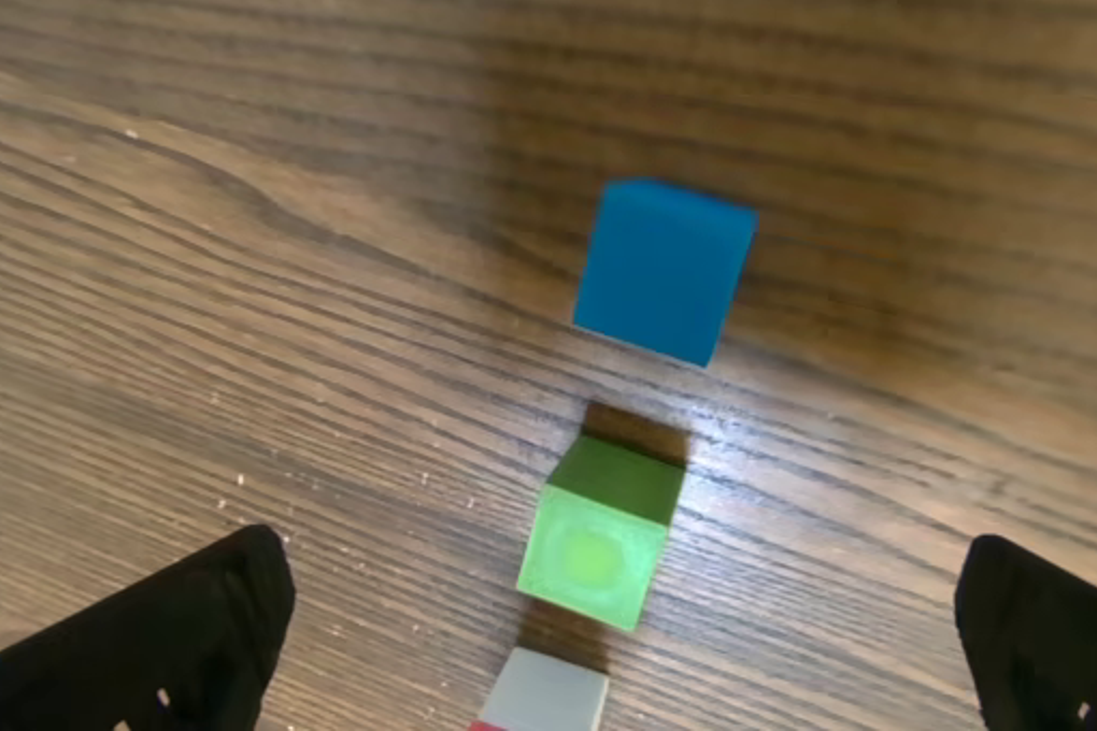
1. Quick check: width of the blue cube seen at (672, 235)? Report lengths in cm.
3
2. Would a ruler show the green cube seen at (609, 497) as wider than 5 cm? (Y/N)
N
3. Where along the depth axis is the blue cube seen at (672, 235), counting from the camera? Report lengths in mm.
119
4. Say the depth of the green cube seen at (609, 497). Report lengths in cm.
14
